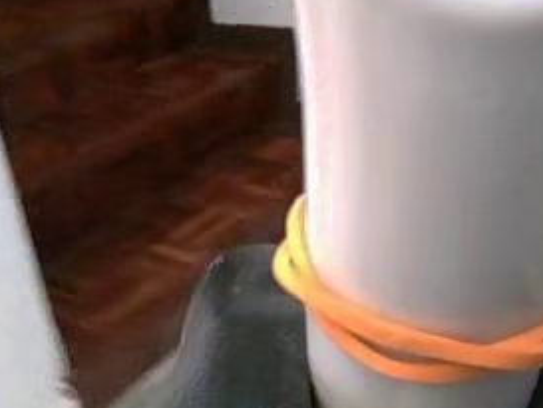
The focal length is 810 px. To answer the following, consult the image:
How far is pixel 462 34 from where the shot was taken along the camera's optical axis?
6.6 cm

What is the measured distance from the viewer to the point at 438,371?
6.0 centimetres

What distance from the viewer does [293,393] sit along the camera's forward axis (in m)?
0.07

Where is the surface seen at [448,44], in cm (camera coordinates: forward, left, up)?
(6.7, -1.5, 1.3)

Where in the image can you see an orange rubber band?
(426, 331)

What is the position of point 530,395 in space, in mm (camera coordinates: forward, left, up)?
(71, -23, -17)

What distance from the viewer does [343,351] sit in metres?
0.06

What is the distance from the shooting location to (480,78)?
0.07 metres

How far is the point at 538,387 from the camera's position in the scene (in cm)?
7.4

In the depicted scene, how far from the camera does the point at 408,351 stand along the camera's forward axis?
0.195 feet

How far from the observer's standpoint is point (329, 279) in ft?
0.20
